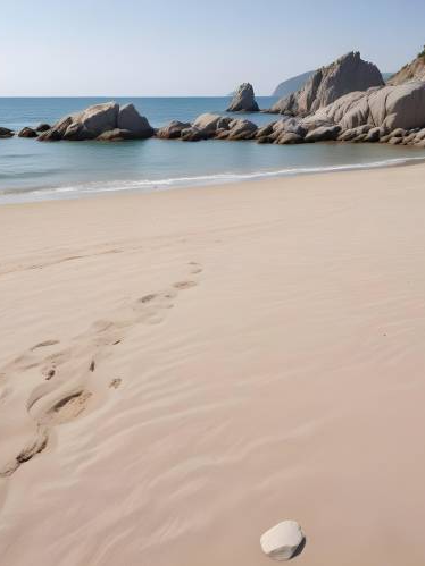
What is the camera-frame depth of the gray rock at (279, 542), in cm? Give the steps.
Edge pixels: (259, 539), (305, 539)
True span across the line of sight ≈ 17.5 cm
Span in pixels = 305 − 259 = 46 px
Focal length ≈ 460 px
Distance = focal length × true span ÷ span in pixels = 460 × 17.5 ÷ 46 = 175.0 cm
